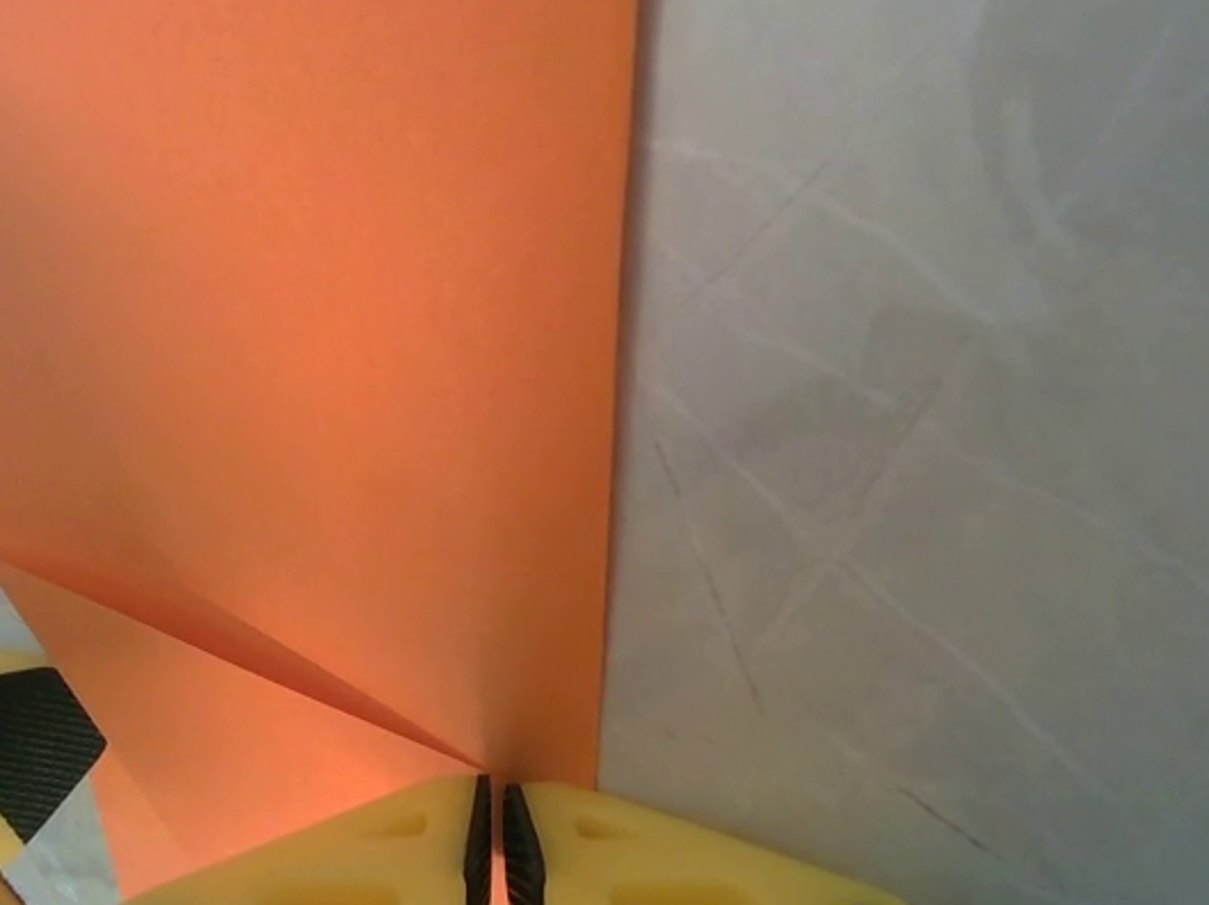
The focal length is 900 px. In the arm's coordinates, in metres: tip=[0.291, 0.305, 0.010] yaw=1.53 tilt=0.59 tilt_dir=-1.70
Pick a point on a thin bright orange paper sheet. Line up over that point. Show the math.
Thin bright orange paper sheet: pixel (282, 188)
Going straight down, the gripper lands at: (506, 821)
Error right in the picture ≈ -0.022 m
Error up in the picture ≈ 0.061 m
Picture right, in the arm's axes = (cos(yaw), sin(yaw)) = (cos(1.53), sin(1.53)) = (0.041, 0.999)
Picture up, in the arm's axes = (-sin(yaw), cos(yaw)) = (-0.999, 0.041)
Move = error right × picture right + error up × picture up = -0.022 × (0.041, 0.999) + 0.061 × (-0.999, 0.041) = (-0.062, -0.019) m
Target = tip + move = (0.291, 0.305) + (-0.062, -0.019) = (0.229, 0.286) m
Distance to move = √((-0.062)² + (-0.019)²) = 0.065 m
Lined up to begin with (within 0.02 m)? 0.065 ≥ 0.02, so no
